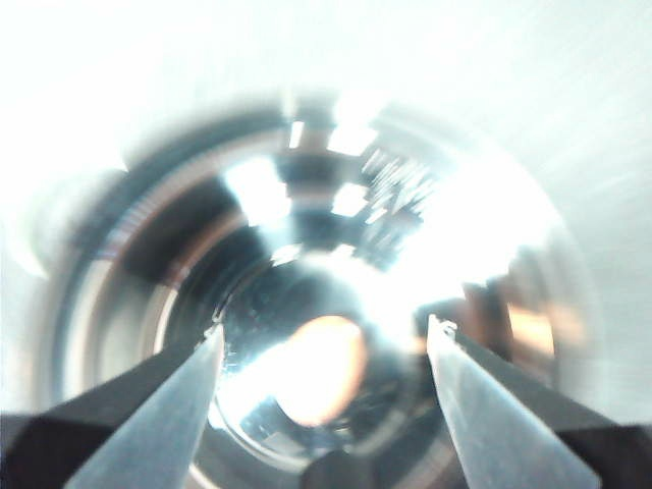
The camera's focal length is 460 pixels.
**Tell me the distance between the camera and the point at <174, 400>. [centimetres]**
About 9.0 centimetres

**Tell me the distance between the camera and the point at <565, 115>. [centimetres]**
About 34.6 centimetres

**Tell me the distance between the camera and the point at <556, 453>. [centimetres]**
About 7.0 centimetres

**Tell me the distance between the camera and the point at <454, 314>. [centimetres]**
About 24.7 centimetres

**Tell me the distance between the camera and the point at <368, 34>. [centimetres]**
About 36.5 centimetres

